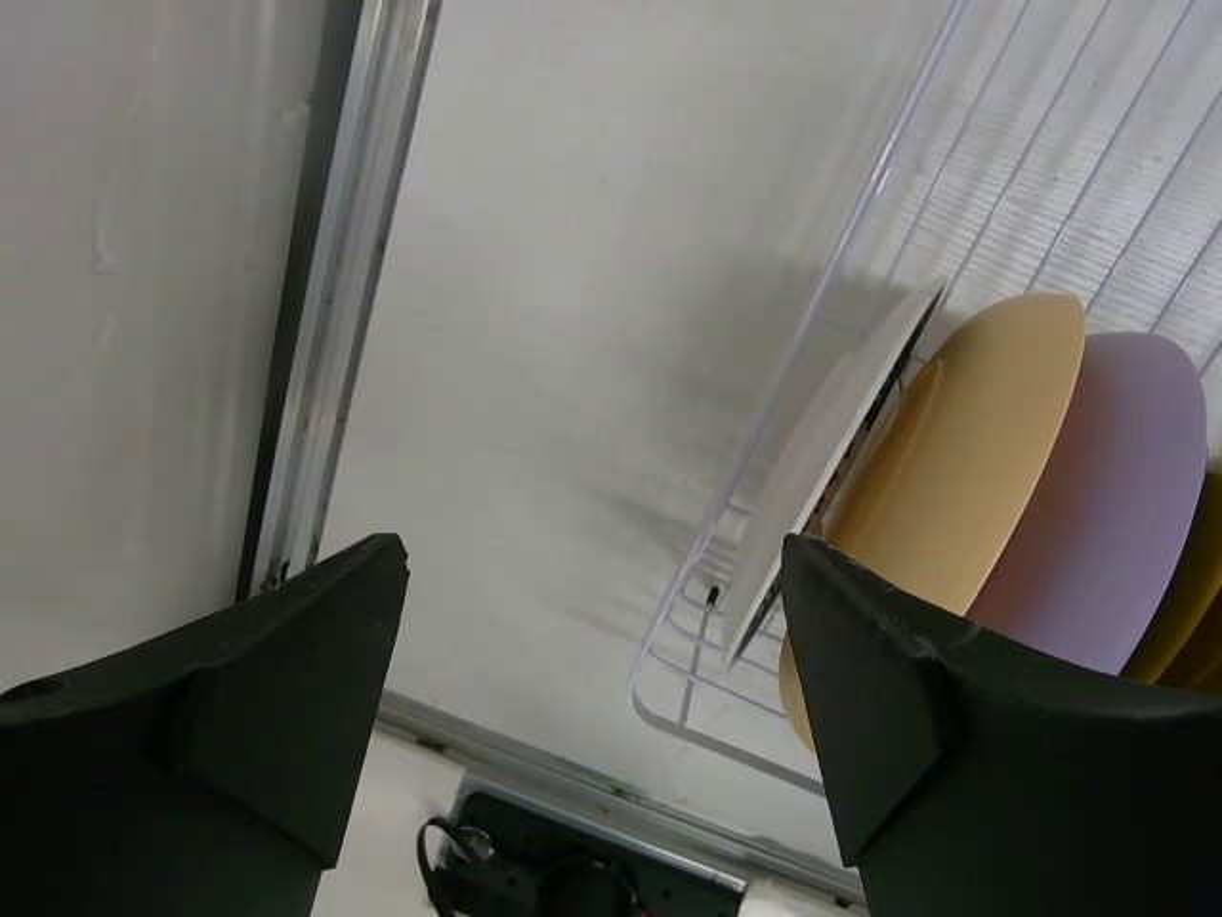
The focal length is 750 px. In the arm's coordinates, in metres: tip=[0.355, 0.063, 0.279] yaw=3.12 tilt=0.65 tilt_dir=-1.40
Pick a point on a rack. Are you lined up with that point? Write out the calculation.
Rack: at (1045, 161)
Going straight down, the gripper lands at: (676, 375)
Gap right in the image ≈ 0.173 m
Gap up in the image ≈ 0.105 m
Image right, in the arm's axes = (cos(yaw), sin(yaw)) = (cos(3.12), sin(3.12)) = (-1.000, 0.022)
Image up, in the arm's axes = (-sin(yaw), cos(yaw)) = (-0.022, -1.000)
Move = gap right * image right + gap up * image up = 0.173 * (-1.000, 0.022) + 0.105 * (-0.022, -1.000) = (-0.175, -0.101) m
New position = tip + move = (0.355, 0.063) + (-0.175, -0.101) = (0.180, -0.038) m
Length of the move = sqrt((-0.175)^2 + (-0.101)^2) = 0.202 m
Lined up (within 0.02 m)? 0.202 >= 0.02, so no
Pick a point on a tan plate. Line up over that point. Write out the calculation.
Tan plate: at (930, 511)
Going straight down, the gripper lands at: (676, 375)
Gap right in the image ≈ 0.088 m
Gap up in the image ≈ -0.016 m
Image right, in the arm's axes = (cos(yaw), sin(yaw)) = (cos(3.12), sin(3.12)) = (-1.000, 0.022)
Image up, in the arm's axes = (-sin(yaw), cos(yaw)) = (-0.022, -1.000)
Move = gap right * image right + gap up * image up = 0.088 * (-1.000, 0.022) + (-0.016) * (-0.022, -1.000) = (-0.088, 0.018) m
New position = tip + move = (0.355, 0.063) + (-0.088, 0.018) = (0.267, 0.081) m
Length of the move = sqrt((-0.088)^2 + 0.018^2) = 0.090 m
Lined up already (within 0.02 m)? 0.090 >= 0.02, so no
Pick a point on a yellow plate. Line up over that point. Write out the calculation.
Yellow plate: at (1194, 587)
Going straight down, the gripper lands at: (676, 375)
Gap right in the image ≈ 0.193 m
Gap up in the image ≈ -0.055 m
Image right, in the arm's axes = (cos(yaw), sin(yaw)) = (cos(3.12), sin(3.12)) = (-1.000, 0.022)
Image up, in the arm's axes = (-sin(yaw), cos(yaw)) = (-0.022, -1.000)
Move = gap right * image right + gap up * image up = 0.193 * (-1.000, 0.022) + (-0.055) * (-0.022, -1.000) = (-0.192, 0.059) m
New position = tip + move = (0.355, 0.063) + (-0.192, 0.059) = (0.163, 0.122) m
Length of the move = sqrt((-0.192)^2 + 0.059^2) = 0.201 m
Lined up already (within 0.02 m)? 0.201 >= 0.02, so no
